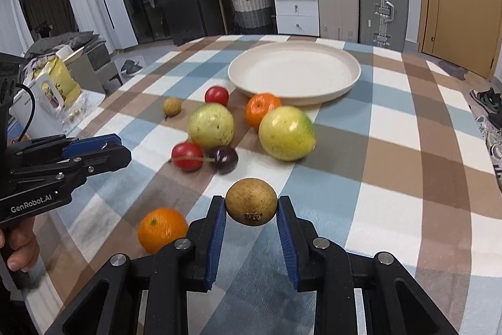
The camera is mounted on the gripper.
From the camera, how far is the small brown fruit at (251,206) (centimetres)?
10.7
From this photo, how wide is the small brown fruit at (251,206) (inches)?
1.1
